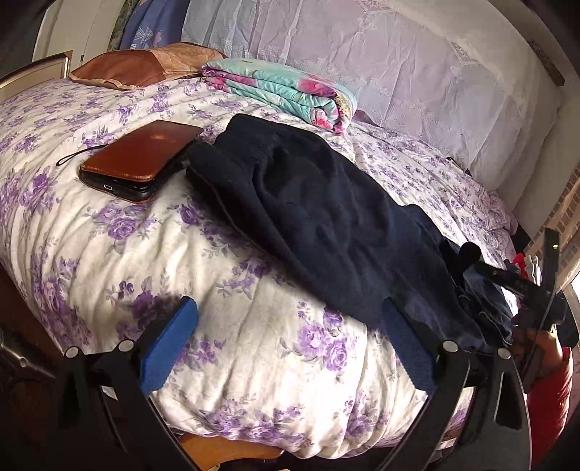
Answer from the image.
| camera depth of the surface at 181,370 | 8.9 cm |
| pixel of the brown case | 141,163 |
| bed pixel | 109,254 |
| farther of the surface at 117,171 and the surface at 410,199 | The surface at 410,199 |
